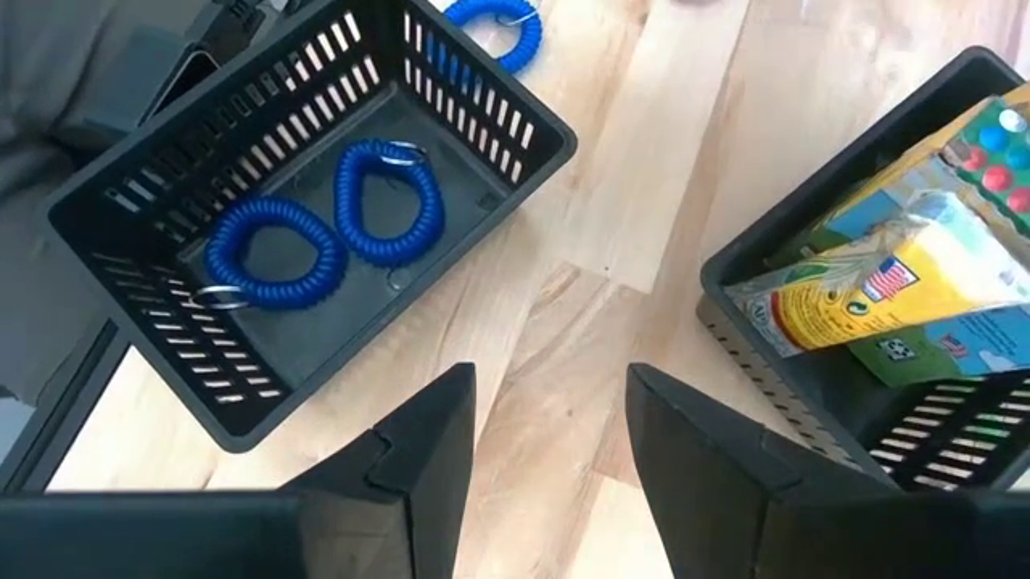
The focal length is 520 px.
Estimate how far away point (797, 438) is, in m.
0.215
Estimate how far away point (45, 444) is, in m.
0.204
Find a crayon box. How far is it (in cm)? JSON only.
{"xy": [902, 290], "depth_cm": 14.2}
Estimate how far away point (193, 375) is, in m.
0.166
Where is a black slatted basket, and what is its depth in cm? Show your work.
Position in the image: (192, 348)
Endpoints: (134, 338), (469, 37)
Apparent size = sqrt((469 - 134)^2 + (338 - 37)^2) = 450 px
Real size ≈ 15.4 cm
Distance = focal length * real size / apparent size = 520 * 15.4 / 450 = 17.8 cm
